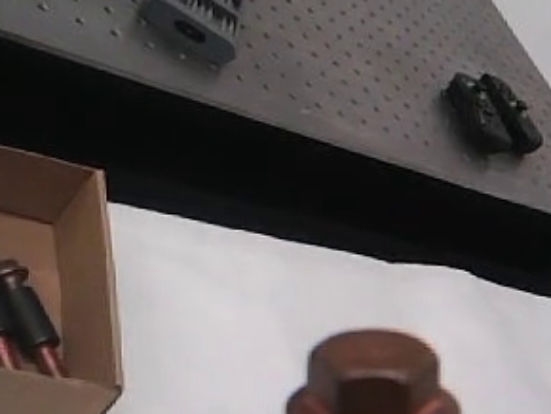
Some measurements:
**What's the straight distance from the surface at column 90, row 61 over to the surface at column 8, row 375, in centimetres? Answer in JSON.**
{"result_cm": 25.1}

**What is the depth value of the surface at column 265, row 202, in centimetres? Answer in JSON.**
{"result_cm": 73.6}

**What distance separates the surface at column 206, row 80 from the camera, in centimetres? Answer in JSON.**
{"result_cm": 67.1}

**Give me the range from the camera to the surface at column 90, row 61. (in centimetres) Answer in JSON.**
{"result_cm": 60.6}

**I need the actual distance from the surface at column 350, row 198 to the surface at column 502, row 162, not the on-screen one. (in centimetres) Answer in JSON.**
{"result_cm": 19.8}

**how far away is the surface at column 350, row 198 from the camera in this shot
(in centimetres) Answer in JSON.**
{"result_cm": 76.8}

